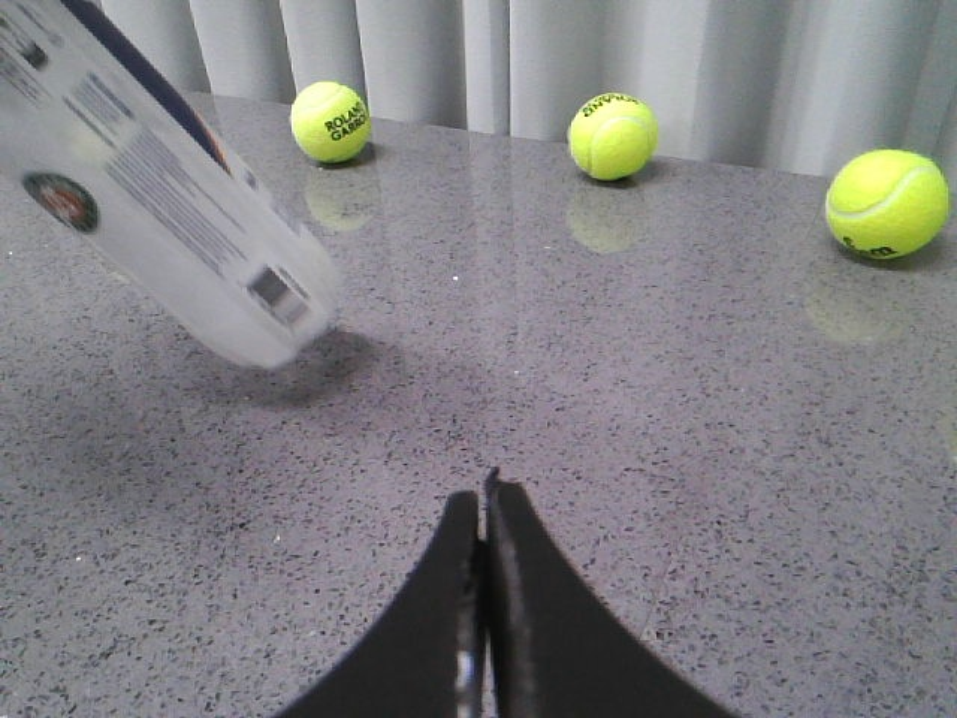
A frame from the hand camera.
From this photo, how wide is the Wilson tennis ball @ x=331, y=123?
approximately 68mm
